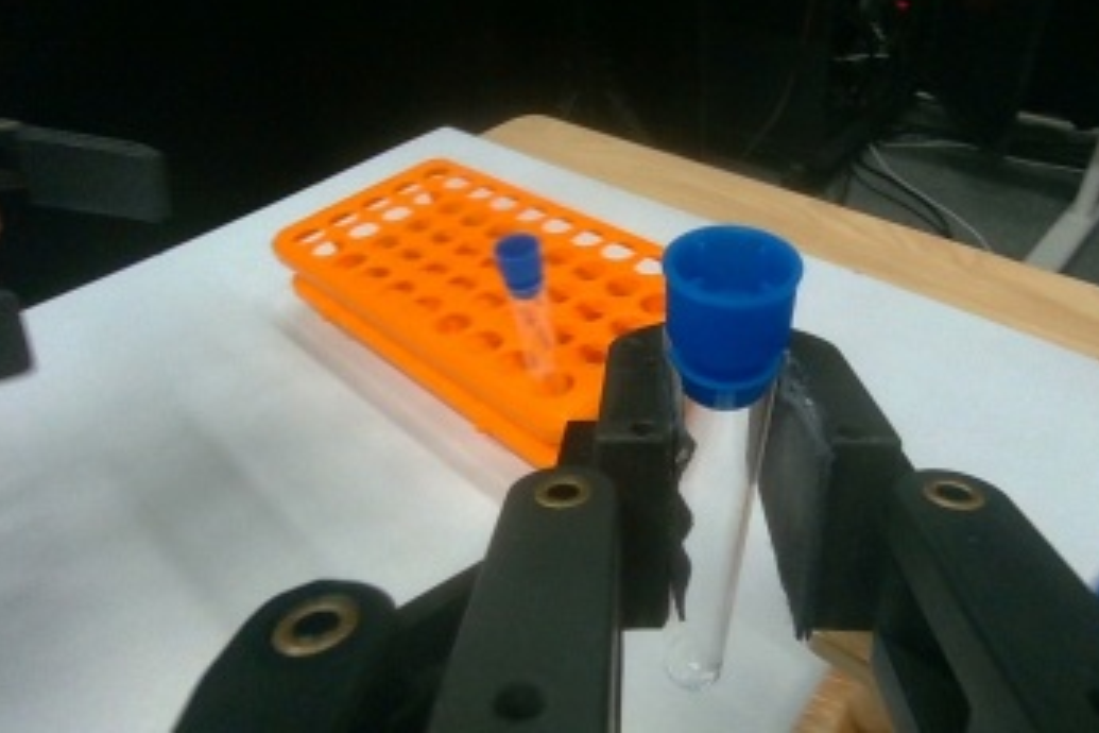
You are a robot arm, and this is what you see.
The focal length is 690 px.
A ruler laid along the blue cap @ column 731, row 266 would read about 2 cm.
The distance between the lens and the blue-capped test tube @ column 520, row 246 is 24 cm.
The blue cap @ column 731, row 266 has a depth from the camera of 8 cm.
